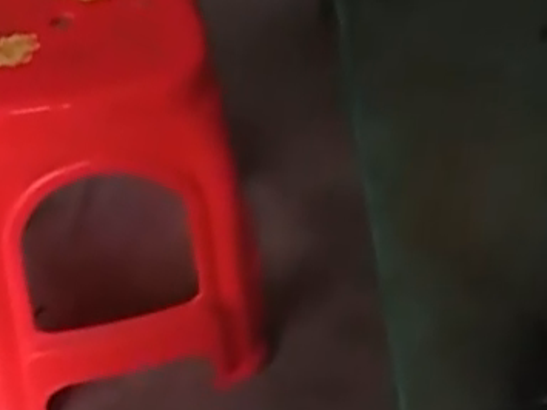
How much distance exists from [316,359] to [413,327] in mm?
648

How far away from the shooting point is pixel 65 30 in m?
0.987

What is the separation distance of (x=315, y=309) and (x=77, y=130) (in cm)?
45.6

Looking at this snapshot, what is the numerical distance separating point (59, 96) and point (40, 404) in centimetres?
39.6

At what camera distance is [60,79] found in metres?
0.926

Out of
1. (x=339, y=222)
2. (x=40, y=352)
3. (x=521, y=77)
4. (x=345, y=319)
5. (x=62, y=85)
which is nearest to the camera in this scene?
(x=521, y=77)

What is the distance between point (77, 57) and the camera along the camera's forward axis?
96.9 centimetres

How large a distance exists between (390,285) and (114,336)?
60.1 centimetres

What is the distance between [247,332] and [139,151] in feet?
1.160

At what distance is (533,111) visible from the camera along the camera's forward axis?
0.822m

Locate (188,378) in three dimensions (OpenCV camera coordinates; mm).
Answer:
(-107, 218, 1177)

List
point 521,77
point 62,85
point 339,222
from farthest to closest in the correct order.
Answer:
point 339,222, point 62,85, point 521,77

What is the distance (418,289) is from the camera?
551 millimetres

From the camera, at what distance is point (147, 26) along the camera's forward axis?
1.007 meters

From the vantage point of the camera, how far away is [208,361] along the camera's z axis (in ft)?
3.830

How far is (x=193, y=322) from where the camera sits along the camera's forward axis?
109.3cm

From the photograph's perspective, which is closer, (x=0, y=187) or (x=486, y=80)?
(x=486, y=80)

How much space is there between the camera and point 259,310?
1218mm

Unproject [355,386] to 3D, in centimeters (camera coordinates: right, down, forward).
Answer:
(9.7, 21.6, 112.5)

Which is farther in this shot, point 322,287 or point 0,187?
point 322,287

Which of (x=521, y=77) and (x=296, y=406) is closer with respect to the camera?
(x=521, y=77)

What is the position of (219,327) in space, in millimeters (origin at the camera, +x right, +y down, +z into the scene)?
(-66, 151, 1150)

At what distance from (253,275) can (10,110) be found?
1.403 feet
